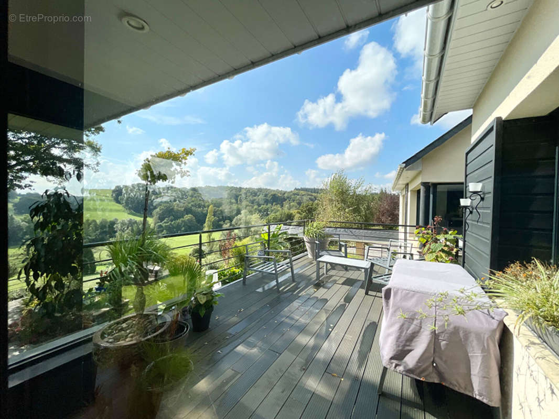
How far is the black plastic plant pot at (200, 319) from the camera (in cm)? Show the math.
Edges: (197, 308), (197, 332)
True size ≈ 22.4 cm
Size in the image = 332 - 308 = 24 px
Focal length ≈ 230 px
Distance from the camera = focal length × true size / size in the image = 230 × 22.4 / 24 = 214.7 cm
